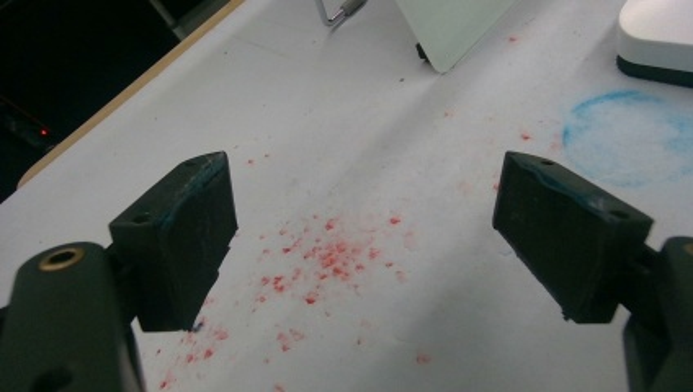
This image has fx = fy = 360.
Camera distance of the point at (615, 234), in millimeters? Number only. 65
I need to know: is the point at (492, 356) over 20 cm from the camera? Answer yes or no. No
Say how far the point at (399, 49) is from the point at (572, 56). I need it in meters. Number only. 0.101
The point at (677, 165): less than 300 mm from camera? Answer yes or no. Yes
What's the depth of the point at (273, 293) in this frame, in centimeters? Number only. 16.5
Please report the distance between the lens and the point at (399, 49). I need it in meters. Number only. 0.233
